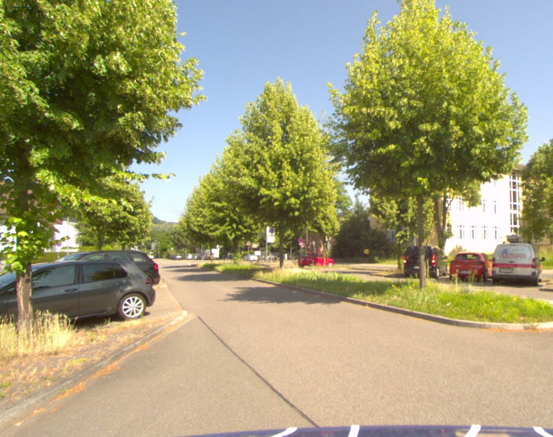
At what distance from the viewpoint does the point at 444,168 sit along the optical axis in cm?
803

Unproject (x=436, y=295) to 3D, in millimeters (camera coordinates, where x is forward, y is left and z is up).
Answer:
(8309, -4077, -1941)

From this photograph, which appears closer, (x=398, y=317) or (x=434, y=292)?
(x=398, y=317)

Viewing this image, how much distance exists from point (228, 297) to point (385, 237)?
30.0m

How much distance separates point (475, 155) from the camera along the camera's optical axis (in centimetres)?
730

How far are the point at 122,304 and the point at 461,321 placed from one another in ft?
24.6

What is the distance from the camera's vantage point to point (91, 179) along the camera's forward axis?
244 inches

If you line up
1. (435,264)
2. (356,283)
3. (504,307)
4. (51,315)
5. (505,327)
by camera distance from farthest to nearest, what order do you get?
(435,264)
(356,283)
(51,315)
(504,307)
(505,327)

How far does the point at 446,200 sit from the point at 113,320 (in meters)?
35.3

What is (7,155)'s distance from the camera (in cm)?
543

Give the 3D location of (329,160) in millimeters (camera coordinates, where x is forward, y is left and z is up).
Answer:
(9016, -1410, 1449)

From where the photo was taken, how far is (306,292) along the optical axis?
40.7 feet

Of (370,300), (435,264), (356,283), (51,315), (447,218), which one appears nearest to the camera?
(51,315)

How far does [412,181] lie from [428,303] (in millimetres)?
2887

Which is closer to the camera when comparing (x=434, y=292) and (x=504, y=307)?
(x=504, y=307)

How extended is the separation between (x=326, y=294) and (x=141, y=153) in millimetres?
7122

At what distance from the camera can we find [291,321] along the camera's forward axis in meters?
8.18

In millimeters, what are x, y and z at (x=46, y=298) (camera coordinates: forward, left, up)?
(7979, 4274, -1589)

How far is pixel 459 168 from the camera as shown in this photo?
776 cm

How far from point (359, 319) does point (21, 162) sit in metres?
6.33

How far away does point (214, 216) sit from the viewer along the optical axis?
28.3 m

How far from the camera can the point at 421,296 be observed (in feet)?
27.5
